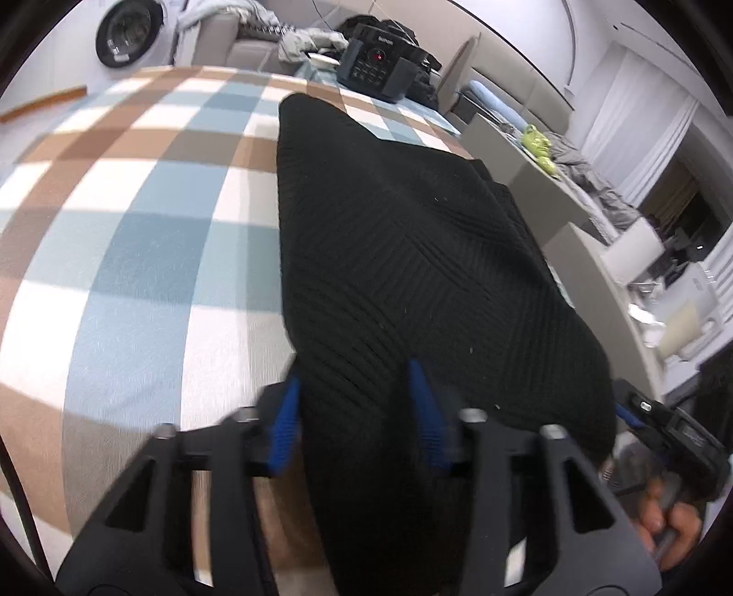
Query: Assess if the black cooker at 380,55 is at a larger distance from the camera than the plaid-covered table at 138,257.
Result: yes
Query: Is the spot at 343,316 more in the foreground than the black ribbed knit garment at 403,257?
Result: yes
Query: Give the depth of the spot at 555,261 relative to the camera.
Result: Around 41.0 cm.
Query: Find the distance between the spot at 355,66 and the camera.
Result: Maybe 70.0 cm.
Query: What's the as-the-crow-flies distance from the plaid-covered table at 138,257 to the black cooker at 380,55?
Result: roughly 91.2 cm
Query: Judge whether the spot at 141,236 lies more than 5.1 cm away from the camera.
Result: yes
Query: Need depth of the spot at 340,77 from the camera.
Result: It's roughly 75.7 cm from the lens.
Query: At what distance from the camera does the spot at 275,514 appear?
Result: About 8.3 cm from the camera.
